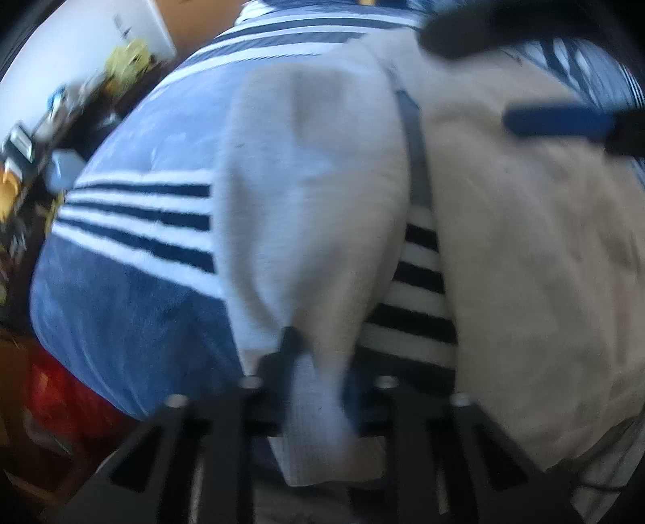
1. camera to the point at x=367, y=119 longer than camera to the point at x=228, y=71? Write 1 for yes and 0 for no.
0
2. i need the depth for the point at x=309, y=310
A rough figure will do.
approx. 103 millimetres
3. How far is the point at x=200, y=391 from the point at x=411, y=323? A rough figure will do.
approx. 111 millimetres
